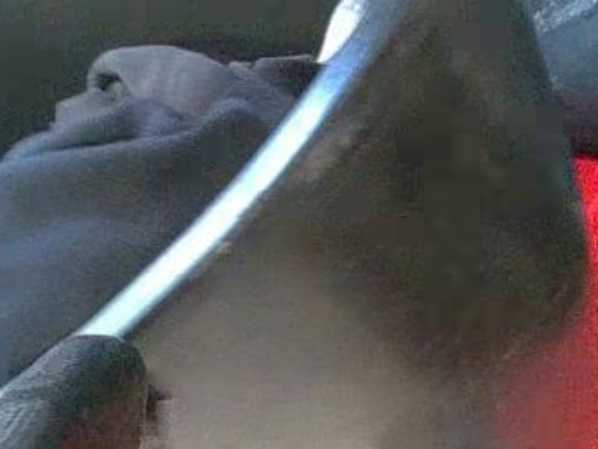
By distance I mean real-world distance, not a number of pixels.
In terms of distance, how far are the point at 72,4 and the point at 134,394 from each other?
1.054ft

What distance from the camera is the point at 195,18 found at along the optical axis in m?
0.385

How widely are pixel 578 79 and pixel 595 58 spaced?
1.5 centimetres

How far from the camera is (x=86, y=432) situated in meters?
0.076

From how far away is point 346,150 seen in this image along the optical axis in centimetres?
12.2

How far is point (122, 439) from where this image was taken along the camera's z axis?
0.088 metres

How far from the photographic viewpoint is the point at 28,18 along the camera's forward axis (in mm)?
367

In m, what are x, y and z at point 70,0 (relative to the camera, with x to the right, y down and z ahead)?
(-0.114, -0.111, 0.370)

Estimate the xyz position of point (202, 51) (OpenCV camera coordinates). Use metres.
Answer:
(-0.052, -0.092, 0.396)

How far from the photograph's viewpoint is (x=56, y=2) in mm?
369

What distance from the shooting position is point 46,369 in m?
0.081

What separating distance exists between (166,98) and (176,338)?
162 millimetres

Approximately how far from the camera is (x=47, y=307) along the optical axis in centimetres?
16.8

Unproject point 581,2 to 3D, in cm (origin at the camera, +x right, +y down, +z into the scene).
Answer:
(15.4, -12.0, 39.4)

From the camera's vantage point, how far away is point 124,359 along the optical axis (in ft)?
0.298
